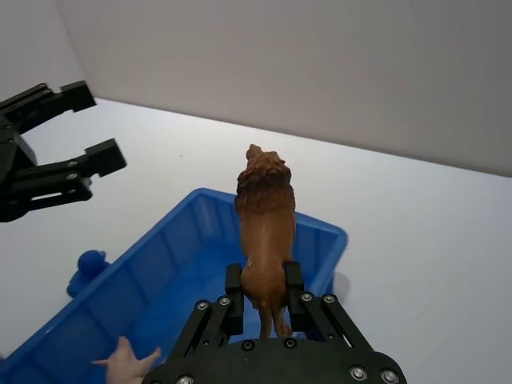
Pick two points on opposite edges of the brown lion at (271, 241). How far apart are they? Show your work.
Real size ≈ 2.7 cm
Endpoints: (242, 241), (293, 241)
Size in pixels = 293 - 242 = 51 px
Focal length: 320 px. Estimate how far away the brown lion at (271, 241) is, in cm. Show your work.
Depth = focal length · real size / size in pixels = 320 · 2.7 / 51 = 16.9 cm
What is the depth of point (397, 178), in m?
0.45
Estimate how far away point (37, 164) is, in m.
0.20
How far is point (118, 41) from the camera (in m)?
0.68
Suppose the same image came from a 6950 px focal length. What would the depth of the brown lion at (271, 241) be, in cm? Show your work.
Depth = focal length · real size / size in pixels = 6950 · 2.7 / 51 = 367.9 cm
